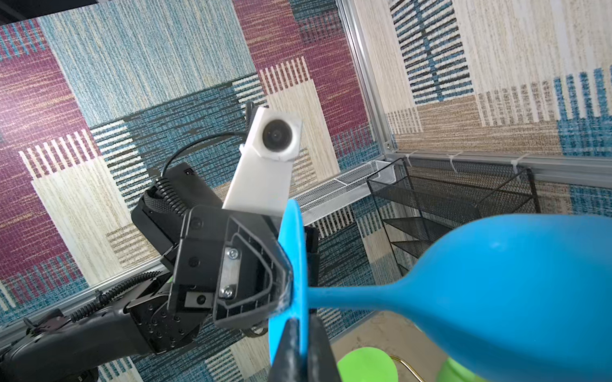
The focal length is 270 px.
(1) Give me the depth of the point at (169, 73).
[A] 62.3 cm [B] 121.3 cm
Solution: A
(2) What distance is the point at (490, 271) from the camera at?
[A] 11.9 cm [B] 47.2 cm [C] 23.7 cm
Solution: A
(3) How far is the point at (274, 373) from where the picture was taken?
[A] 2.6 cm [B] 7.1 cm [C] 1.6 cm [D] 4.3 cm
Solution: B
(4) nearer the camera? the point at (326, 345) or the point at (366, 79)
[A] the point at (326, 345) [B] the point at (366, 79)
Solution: A
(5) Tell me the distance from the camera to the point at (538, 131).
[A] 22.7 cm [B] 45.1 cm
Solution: B
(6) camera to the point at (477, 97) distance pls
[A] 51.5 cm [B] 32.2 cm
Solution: A
